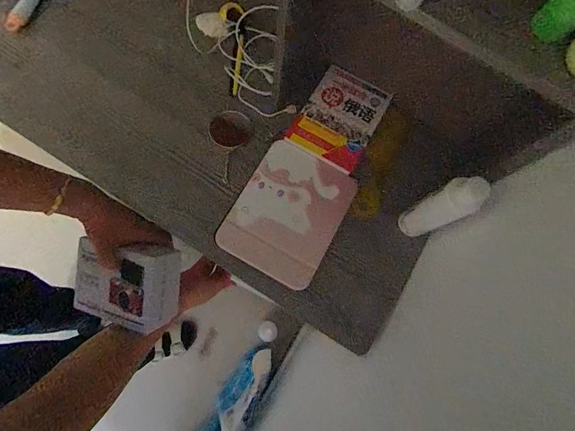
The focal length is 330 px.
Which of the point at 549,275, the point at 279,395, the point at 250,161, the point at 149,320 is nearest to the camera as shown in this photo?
the point at 549,275

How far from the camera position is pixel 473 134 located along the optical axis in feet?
1.61

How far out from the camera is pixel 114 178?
502 mm

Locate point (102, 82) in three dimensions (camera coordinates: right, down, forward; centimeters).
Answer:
(-31.2, -22.4, 55.3)

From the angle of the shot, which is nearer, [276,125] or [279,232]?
[279,232]

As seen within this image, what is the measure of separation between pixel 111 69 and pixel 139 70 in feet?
0.15

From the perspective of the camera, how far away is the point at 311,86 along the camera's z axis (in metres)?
0.55

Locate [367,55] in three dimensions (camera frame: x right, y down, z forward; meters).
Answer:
(0.138, -0.275, 0.563)

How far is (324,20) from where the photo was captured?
0.56m

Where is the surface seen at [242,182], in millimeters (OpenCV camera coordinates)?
(-70, -51, 505)

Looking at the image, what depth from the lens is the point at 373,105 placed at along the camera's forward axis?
0.55 meters

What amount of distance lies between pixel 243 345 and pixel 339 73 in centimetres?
83.3

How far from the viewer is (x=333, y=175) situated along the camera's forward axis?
0.52 m

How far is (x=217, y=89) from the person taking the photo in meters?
0.55

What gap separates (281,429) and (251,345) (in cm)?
30.2

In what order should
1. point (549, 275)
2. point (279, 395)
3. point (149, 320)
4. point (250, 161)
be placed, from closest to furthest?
point (549, 275), point (149, 320), point (250, 161), point (279, 395)

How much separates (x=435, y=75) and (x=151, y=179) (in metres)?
0.48

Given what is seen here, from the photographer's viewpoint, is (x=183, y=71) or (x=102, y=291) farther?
(x=183, y=71)

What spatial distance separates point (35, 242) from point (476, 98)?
103.4 cm

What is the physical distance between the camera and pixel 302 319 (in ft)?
3.56

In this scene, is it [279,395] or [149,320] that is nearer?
[149,320]

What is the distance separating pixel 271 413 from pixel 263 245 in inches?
22.58

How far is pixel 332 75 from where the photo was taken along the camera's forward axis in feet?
1.83
